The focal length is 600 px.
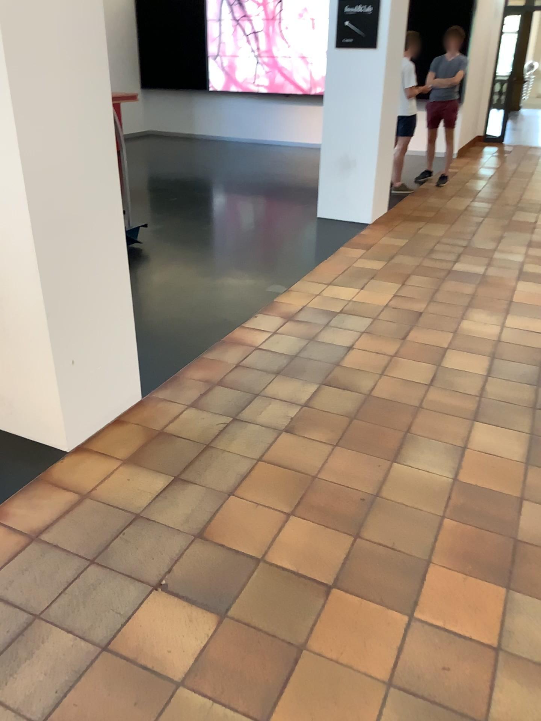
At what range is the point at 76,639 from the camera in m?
1.72

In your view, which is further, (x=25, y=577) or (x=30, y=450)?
(x=30, y=450)

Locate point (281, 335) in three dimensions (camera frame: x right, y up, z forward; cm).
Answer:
(8, 11, 366)

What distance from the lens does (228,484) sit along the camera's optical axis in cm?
237

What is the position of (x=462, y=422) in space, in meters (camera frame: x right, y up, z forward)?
(0.90, -0.33, 2.81)

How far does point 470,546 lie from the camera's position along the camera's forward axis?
210 cm

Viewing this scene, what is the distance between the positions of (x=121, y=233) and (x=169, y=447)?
949 millimetres

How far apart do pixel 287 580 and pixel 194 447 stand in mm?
823

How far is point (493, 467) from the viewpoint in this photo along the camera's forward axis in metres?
2.50

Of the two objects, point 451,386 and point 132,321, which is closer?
point 451,386

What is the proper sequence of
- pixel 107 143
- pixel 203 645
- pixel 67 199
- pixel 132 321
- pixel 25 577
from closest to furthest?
pixel 203 645
pixel 25 577
pixel 67 199
pixel 107 143
pixel 132 321

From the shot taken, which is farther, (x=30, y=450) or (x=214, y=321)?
(x=214, y=321)

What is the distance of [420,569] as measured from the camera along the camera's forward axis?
200 cm

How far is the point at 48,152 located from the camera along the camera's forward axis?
2129 mm

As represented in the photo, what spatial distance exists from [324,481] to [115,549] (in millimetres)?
836

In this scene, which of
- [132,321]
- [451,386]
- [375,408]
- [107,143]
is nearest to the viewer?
[107,143]

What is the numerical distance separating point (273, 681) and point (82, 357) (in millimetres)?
1484

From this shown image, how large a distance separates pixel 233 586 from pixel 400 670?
0.55 meters

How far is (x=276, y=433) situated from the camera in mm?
2699

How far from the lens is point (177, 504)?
226 centimetres

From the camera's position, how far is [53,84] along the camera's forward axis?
6.84 ft

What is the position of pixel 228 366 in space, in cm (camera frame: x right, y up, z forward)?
(-22, -7, 328)

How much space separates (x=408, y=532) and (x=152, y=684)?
3.30 feet
